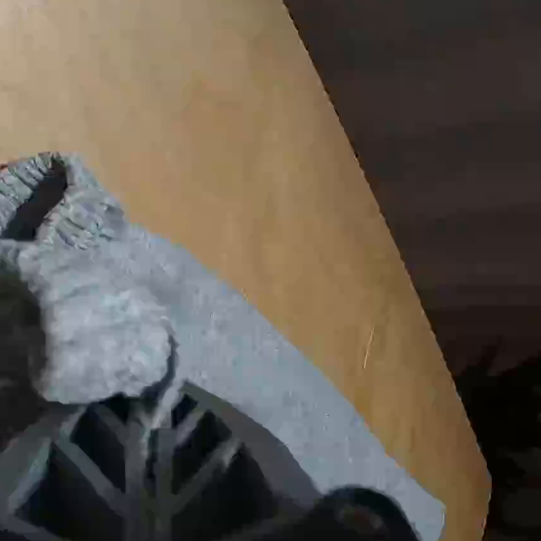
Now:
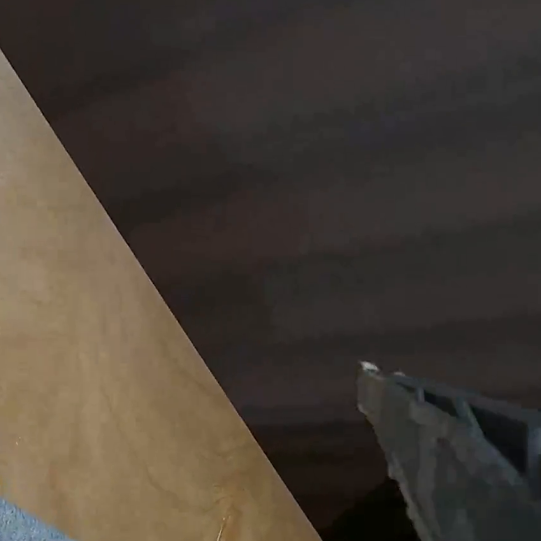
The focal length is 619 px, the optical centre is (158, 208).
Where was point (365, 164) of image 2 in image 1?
[482, 32]
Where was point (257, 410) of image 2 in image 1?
hidden
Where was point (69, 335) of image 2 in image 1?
[262, 111]
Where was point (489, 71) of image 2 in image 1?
out of view
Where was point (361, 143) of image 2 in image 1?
[480, 10]
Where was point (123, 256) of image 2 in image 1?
[301, 53]
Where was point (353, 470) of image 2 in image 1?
hidden
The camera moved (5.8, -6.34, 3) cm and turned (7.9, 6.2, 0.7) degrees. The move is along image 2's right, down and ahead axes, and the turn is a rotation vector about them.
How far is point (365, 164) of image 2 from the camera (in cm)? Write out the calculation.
In image 1: (482, 32)
Lens distortion: too large to triangulate
Depth by eye ≈ 81.8 cm
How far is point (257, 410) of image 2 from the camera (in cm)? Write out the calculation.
In image 1: hidden, so can't triangulate
Depth by eye ≈ 124.6 cm
